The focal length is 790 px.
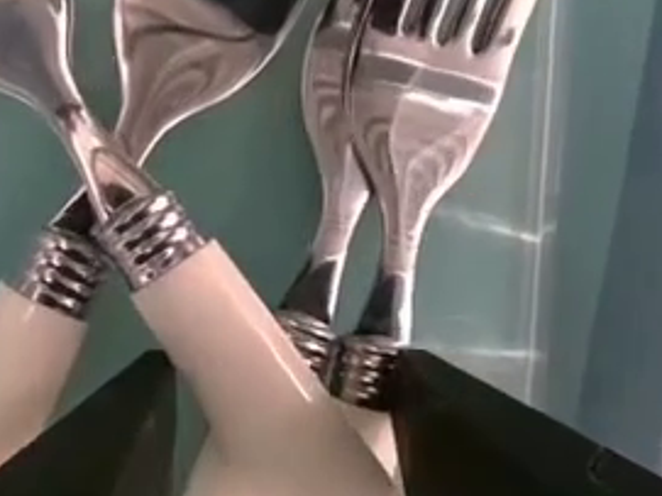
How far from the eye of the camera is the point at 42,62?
3.58 inches

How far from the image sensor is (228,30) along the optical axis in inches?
3.92

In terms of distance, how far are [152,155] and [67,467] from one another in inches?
2.07

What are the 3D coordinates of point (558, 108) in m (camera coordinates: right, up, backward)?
(0.036, 0.023, -0.135)

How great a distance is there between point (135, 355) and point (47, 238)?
0.023 m

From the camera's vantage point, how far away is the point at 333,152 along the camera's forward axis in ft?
0.341

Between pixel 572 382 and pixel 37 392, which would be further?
pixel 572 382

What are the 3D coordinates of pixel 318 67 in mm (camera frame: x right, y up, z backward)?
(-2, 23, -104)

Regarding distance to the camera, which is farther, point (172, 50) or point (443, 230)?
point (443, 230)

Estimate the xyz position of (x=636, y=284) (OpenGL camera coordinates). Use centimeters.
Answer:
(5.1, -0.6, -14.3)

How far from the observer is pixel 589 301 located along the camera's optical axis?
0.140 metres

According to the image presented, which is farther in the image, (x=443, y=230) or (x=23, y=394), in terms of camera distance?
(x=443, y=230)

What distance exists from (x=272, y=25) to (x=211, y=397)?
47 millimetres

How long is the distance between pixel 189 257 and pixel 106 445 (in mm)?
27

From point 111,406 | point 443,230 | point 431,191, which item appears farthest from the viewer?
point 443,230

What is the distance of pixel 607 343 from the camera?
0.142 meters

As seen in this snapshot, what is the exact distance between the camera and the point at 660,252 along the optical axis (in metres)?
0.145

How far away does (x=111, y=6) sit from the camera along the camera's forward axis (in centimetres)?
10.6

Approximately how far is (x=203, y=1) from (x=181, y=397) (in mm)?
51

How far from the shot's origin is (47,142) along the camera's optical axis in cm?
10.9

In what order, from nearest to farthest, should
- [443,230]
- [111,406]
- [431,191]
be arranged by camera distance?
[111,406] → [431,191] → [443,230]

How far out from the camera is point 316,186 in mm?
118
